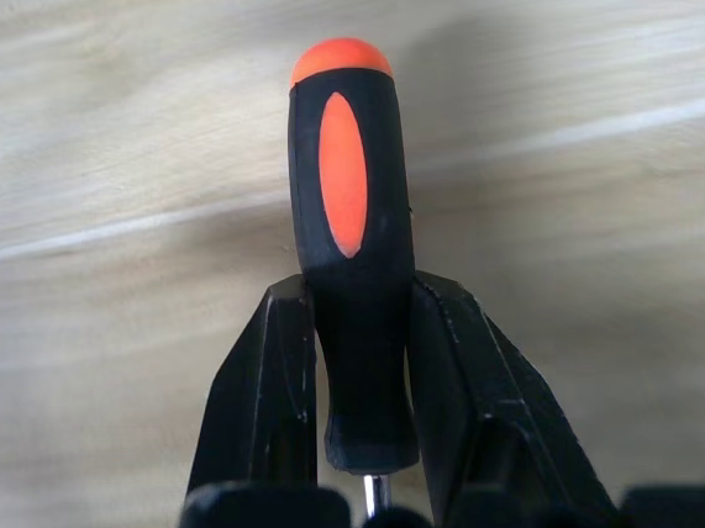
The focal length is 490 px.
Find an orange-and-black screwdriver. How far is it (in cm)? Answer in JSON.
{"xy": [350, 233], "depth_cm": 9.0}
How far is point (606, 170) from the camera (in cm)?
11.8
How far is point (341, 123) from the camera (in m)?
0.092
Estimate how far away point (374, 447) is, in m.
0.092
